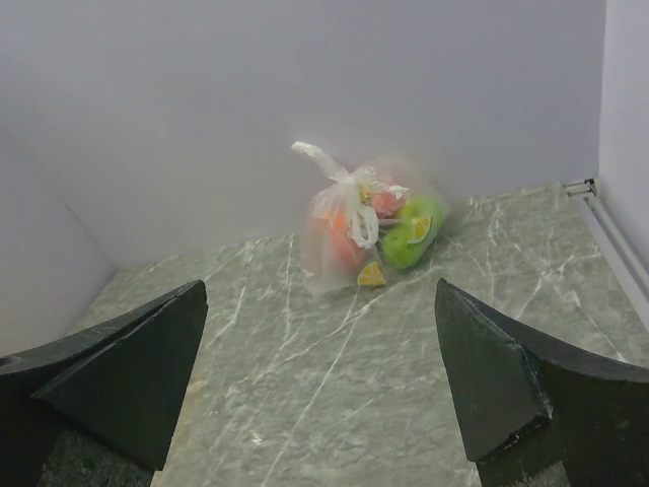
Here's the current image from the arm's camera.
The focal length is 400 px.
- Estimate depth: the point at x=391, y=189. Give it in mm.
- 678 millimetres
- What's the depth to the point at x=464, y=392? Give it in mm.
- 115 millimetres
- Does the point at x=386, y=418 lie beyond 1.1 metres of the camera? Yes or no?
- No
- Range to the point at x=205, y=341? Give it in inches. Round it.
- 29 inches
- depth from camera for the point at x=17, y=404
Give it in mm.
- 62 millimetres
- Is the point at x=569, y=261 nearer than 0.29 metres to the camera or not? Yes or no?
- No
